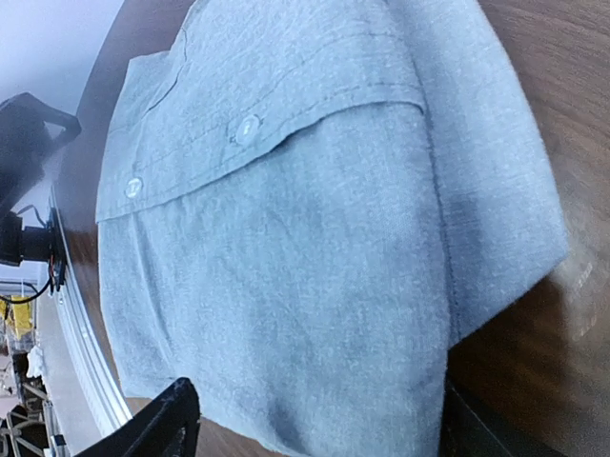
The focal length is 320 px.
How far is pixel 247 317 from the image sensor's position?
0.111 meters

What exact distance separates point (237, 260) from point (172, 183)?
0.058 metres

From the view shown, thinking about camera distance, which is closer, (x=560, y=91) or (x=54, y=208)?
(x=560, y=91)

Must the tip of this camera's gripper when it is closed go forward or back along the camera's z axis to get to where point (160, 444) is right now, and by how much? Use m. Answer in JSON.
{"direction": "back", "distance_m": 0.027}

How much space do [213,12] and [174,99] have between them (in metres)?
0.056

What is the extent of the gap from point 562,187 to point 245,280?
113mm

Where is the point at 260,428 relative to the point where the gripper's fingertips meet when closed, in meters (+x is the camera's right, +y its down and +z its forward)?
(-0.020, 0.021, 0.011)

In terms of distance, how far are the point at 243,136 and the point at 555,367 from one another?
13.5cm

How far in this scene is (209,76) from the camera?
0.142 metres

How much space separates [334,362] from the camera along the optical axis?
3.43 inches

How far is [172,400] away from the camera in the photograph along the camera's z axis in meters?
0.076

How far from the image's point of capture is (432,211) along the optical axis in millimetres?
77

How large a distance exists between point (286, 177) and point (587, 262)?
10.1 cm

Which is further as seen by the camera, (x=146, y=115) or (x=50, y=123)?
(x=50, y=123)

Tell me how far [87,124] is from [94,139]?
0.093 metres

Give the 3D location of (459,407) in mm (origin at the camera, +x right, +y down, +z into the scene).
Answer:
(41, 49, 72)

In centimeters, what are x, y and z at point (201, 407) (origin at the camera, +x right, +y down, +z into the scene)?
(-5.0, 8.4, 12.8)

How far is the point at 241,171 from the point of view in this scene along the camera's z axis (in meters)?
0.116

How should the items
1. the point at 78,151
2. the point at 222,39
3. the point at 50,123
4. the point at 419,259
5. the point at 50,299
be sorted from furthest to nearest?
1. the point at 50,299
2. the point at 78,151
3. the point at 50,123
4. the point at 222,39
5. the point at 419,259

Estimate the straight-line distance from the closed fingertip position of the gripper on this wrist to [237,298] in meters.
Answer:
0.046

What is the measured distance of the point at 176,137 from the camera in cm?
14.8

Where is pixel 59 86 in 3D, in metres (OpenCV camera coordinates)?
(-0.501, -0.282, 0.470)

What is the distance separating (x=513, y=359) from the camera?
84mm

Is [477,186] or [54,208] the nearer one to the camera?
[477,186]

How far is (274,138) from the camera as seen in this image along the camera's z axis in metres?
0.104

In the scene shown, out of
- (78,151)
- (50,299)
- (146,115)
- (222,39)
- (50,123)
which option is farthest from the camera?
(50,299)

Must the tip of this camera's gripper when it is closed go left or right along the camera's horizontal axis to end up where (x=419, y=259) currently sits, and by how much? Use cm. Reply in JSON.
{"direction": "right", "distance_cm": 2.5}
